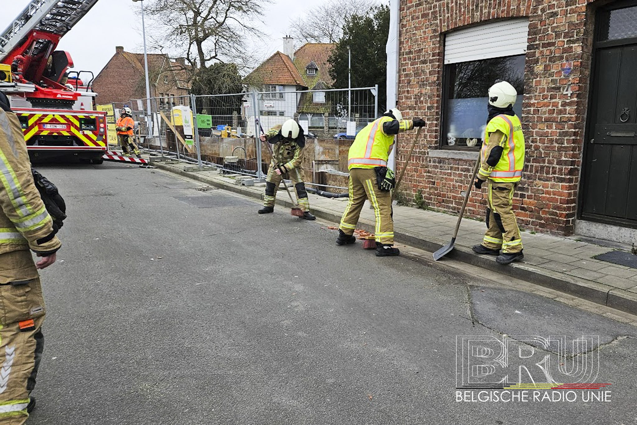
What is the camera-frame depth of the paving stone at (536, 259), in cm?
521.9
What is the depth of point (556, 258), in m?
5.289
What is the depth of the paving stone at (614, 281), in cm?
450.0
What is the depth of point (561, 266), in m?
4.988
